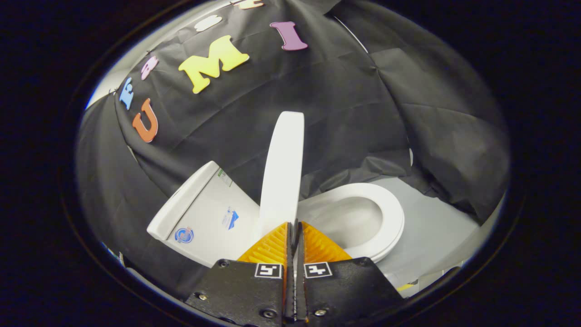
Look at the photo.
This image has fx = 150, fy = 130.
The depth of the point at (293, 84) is 724 millimeters.
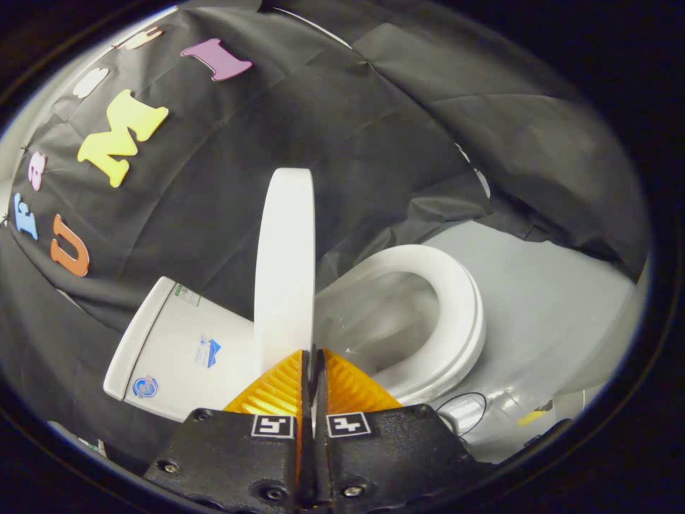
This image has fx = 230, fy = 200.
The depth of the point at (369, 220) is 1061 millimeters.
